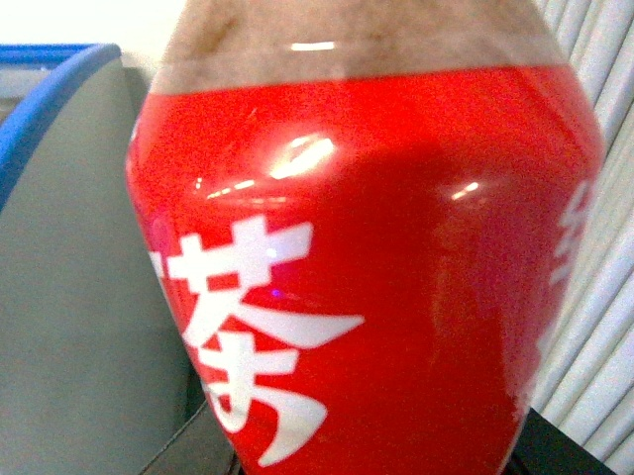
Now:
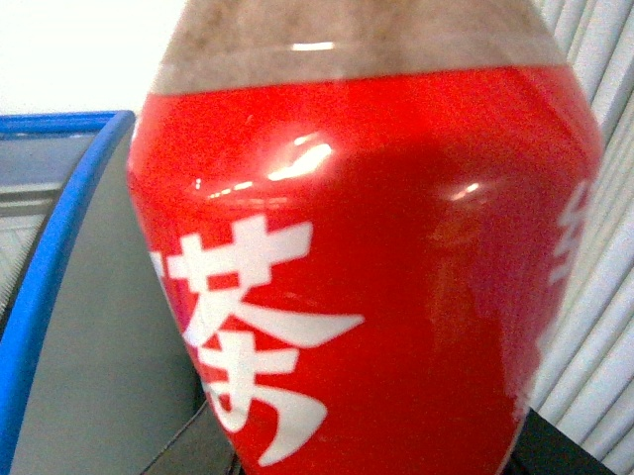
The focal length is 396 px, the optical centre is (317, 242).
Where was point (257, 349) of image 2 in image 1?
moved
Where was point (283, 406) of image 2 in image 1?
moved
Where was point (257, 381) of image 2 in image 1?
moved
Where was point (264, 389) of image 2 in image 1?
moved
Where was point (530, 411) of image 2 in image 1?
on the gripper
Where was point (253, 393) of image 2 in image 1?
moved
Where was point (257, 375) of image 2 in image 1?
moved
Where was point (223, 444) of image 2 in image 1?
on the gripper
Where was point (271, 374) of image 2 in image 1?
moved
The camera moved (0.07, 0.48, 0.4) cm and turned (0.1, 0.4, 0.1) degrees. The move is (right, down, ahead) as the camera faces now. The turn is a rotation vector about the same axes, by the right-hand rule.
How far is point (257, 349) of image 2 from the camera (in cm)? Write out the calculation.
Match in image 1: it moved, so can't triangulate
Depth by eye ≈ 6.6 cm
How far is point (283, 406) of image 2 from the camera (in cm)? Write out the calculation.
Match in image 1: it moved, so can't triangulate
Depth by eye ≈ 6.4 cm
